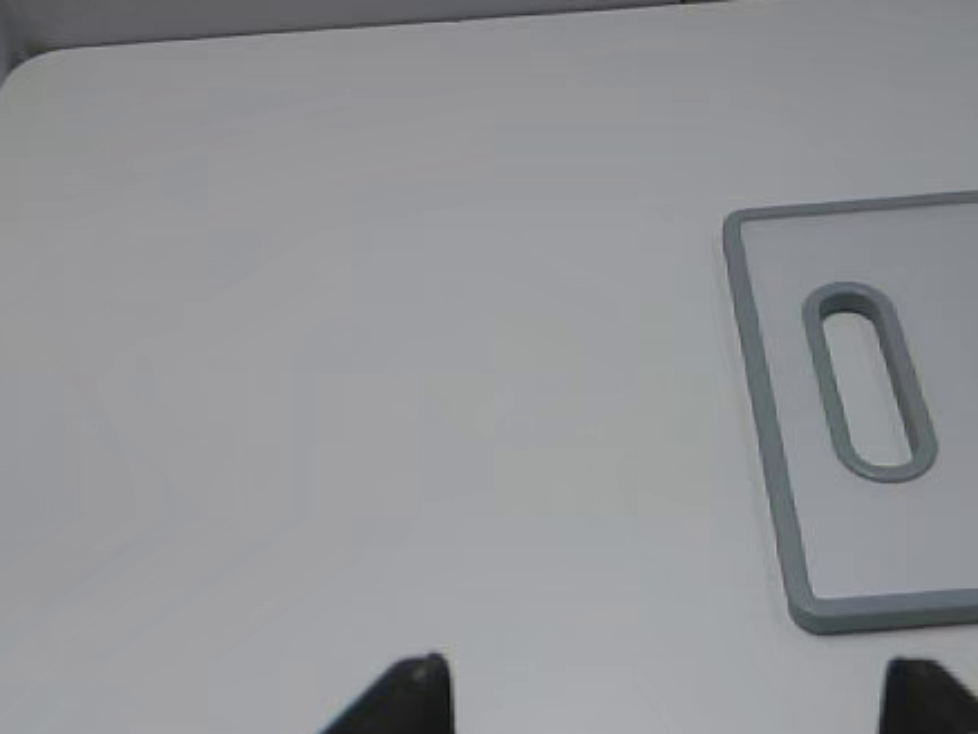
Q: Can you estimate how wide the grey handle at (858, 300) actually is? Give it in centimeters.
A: approximately 4.1cm
